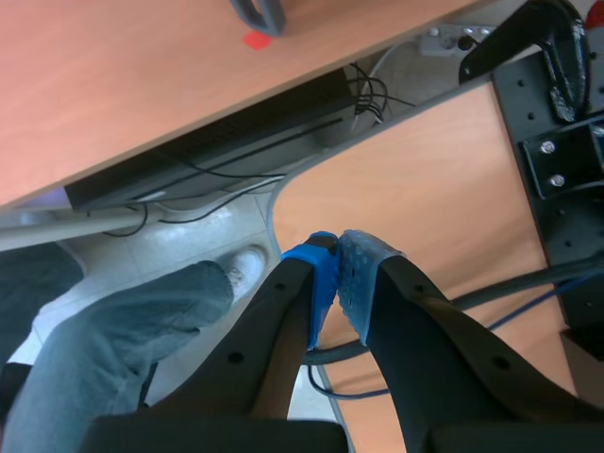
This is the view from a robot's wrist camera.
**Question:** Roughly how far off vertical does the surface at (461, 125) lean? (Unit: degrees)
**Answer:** 90°

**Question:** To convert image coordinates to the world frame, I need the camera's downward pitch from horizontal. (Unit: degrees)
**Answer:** 80°

